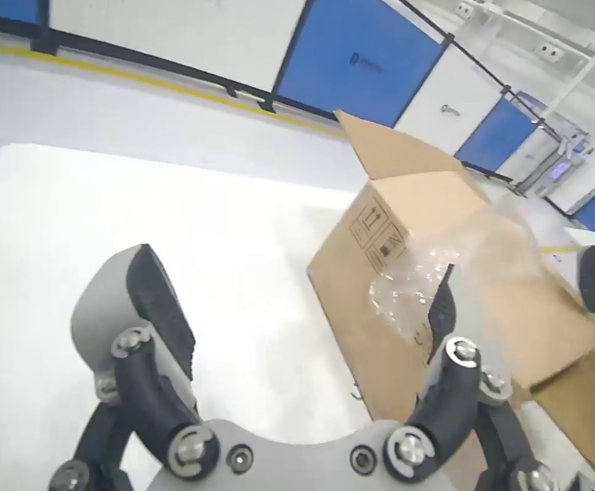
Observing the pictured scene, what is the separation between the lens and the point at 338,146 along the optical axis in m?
2.566

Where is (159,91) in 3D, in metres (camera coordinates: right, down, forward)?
(-0.879, -0.985, 1.864)

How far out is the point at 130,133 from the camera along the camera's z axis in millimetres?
1440

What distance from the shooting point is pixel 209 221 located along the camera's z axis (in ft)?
1.304

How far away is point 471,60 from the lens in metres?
2.725

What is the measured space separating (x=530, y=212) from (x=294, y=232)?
4.736 meters

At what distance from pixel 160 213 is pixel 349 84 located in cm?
268.9

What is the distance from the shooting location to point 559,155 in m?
4.021

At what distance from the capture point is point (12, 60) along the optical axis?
1419 millimetres

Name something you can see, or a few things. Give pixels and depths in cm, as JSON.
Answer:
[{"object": "box", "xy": [344, 289], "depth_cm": 32.5}]

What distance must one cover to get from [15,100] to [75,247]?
1541mm

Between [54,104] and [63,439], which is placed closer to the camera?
[63,439]

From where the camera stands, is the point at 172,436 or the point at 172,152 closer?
the point at 172,436

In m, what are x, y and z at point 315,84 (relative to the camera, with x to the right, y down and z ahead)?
(0.153, -1.367, 2.491)

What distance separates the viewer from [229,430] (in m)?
0.061

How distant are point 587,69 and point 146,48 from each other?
232.17 inches

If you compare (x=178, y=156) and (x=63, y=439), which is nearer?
(x=63, y=439)

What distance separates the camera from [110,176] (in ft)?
1.228
